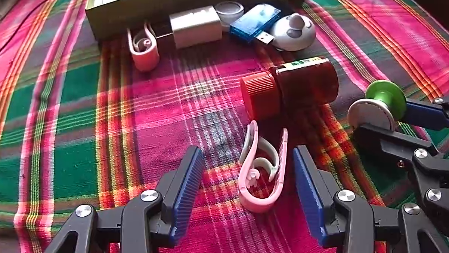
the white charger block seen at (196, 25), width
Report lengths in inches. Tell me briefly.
Maybe 1.5 inches.

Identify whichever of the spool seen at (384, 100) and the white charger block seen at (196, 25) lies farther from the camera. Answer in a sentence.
The farther one is the white charger block.

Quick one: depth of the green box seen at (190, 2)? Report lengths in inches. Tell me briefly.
7.9 inches.

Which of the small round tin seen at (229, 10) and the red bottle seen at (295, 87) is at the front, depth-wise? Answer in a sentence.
Pretty sure it's the red bottle.

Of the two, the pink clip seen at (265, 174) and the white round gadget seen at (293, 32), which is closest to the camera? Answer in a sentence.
The pink clip is closest.

